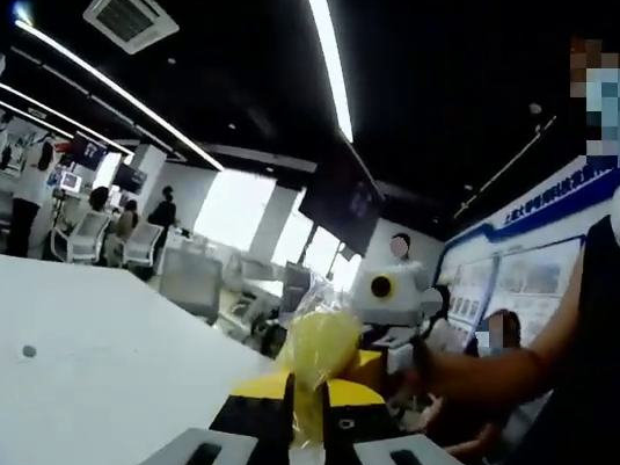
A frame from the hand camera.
(1) What's the depth to point <183, 384>, in m?
Solution: 0.42 m
(2) What's the depth to point <325, 94>, in m?
Solution: 2.34 m
(3) What's the depth to point <160, 398>, in m?
Solution: 0.33 m
